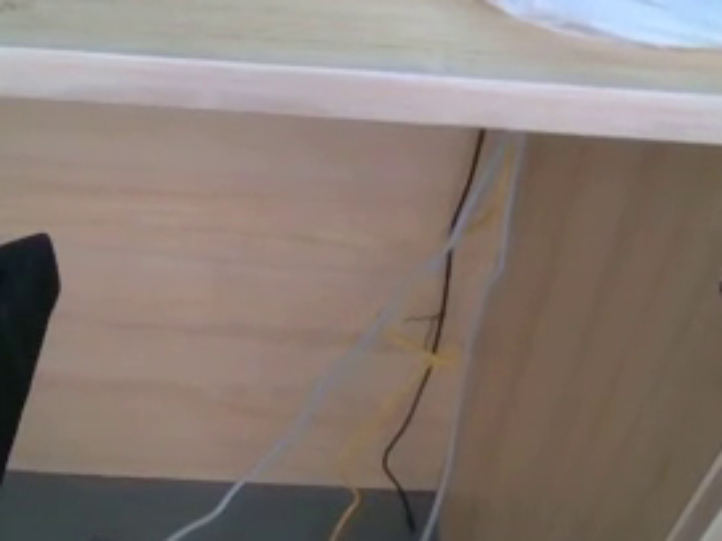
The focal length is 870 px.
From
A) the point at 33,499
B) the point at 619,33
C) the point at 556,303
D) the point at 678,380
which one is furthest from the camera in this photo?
the point at 33,499

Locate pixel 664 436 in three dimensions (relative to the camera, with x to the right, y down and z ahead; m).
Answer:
(0.195, 0.107, 0.566)

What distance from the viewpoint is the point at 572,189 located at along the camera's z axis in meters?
0.78

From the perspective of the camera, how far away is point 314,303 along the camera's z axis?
1093 mm

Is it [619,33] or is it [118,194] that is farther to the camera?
[118,194]

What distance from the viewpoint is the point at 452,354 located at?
1.12 meters

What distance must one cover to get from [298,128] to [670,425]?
0.52m

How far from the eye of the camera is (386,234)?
1.02 metres

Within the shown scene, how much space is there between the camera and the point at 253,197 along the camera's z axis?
3.249 feet

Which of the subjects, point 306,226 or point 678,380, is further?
point 306,226

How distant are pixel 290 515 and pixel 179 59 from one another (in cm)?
107.2

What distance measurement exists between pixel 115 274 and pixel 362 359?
329 millimetres

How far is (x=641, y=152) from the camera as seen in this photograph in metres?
0.64

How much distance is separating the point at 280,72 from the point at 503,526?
73.1cm

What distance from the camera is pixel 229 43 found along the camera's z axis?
12.39 inches

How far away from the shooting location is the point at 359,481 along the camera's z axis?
131.5 centimetres

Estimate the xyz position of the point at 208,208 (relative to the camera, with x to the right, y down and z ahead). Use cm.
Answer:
(-17.4, -7.1, 100.2)

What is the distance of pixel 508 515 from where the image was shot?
92.1 cm

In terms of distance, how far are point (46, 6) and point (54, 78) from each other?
0.04 metres

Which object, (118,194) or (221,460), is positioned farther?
(221,460)

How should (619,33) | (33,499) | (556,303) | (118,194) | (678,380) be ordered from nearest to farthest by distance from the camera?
(619,33), (678,380), (556,303), (118,194), (33,499)

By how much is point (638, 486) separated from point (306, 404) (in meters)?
0.66

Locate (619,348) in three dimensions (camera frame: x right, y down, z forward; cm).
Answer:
(19.0, 5.8, 65.1)
